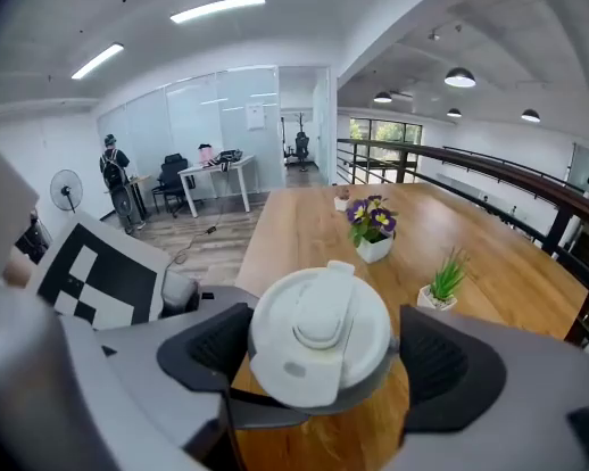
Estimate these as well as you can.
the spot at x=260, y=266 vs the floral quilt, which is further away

Floral quilt not visible

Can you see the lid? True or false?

True

